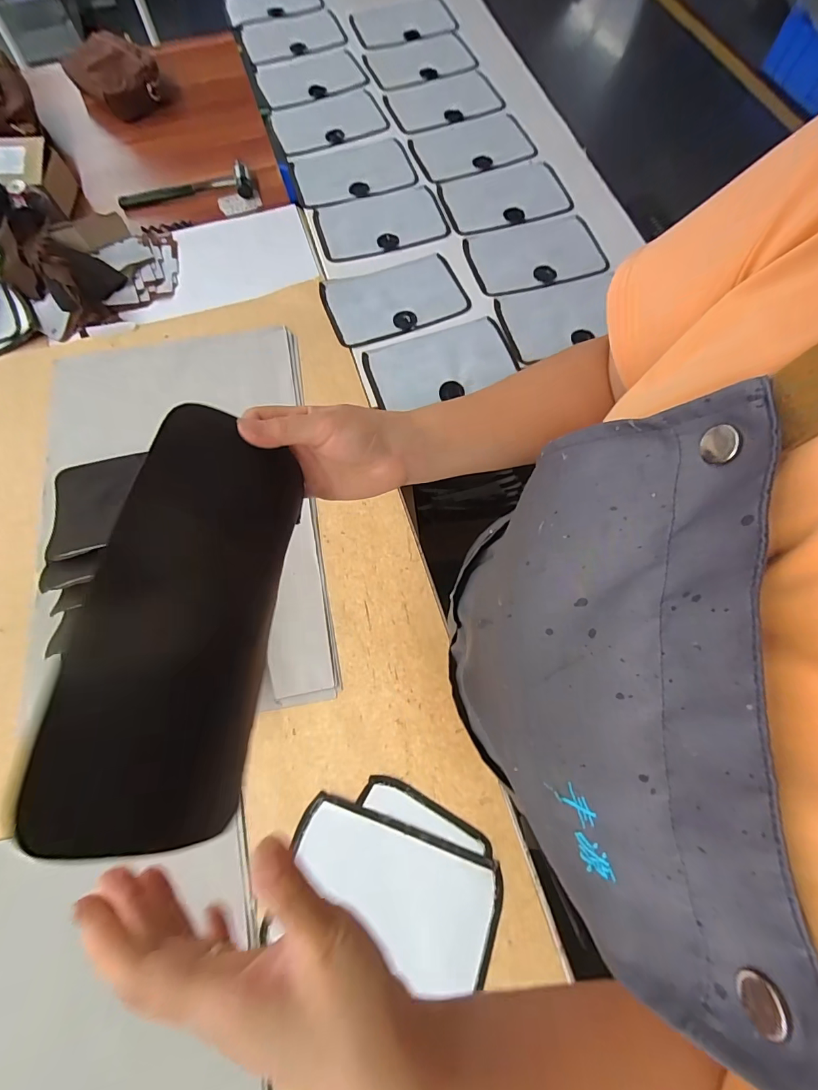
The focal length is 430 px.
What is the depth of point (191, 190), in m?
0.754
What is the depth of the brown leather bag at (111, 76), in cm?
84.8
